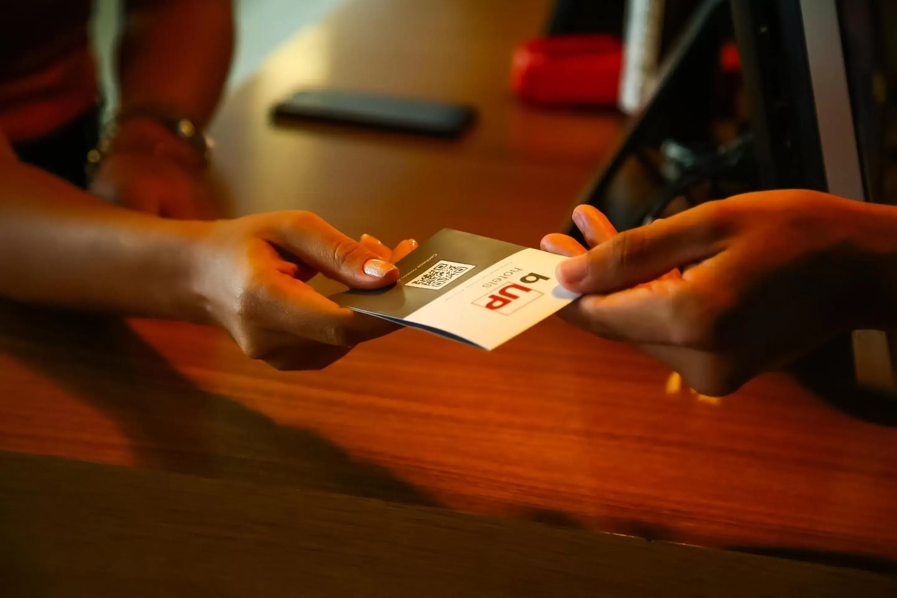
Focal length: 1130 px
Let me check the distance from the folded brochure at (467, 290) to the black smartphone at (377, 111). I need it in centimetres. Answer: That's roughly 48.4cm.
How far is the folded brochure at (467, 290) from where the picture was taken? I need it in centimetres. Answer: Around 50.9cm.
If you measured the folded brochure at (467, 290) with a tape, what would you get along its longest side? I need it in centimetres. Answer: I make the folded brochure at (467, 290) about 10.9cm.
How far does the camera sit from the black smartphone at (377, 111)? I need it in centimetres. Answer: Maybe 96.3cm.
